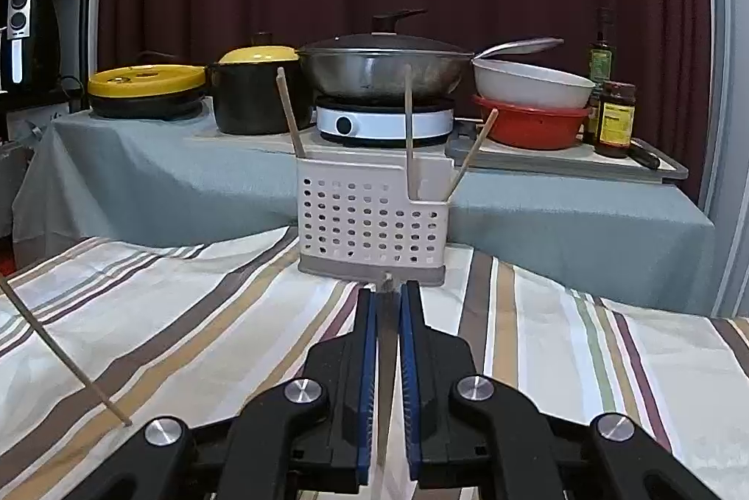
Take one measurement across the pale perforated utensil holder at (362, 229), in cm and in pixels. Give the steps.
Physical size ≈ 18.0 cm
Edges: (298, 212), (447, 221)
Size in the image = √((447 − 298)² + (221 − 212)²) = 149 px
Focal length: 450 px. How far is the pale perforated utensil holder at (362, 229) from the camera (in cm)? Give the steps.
Distance = focal length × physical size ÷ size in the image = 450 × 18.0 ÷ 149 = 54.4 cm
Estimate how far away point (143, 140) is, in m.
0.785
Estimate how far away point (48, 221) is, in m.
0.818
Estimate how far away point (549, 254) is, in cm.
61.7
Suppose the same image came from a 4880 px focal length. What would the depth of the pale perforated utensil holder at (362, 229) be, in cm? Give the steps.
Distance = focal length × physical size ÷ size in the image = 4880 × 18.0 ÷ 149 = 589.5 cm
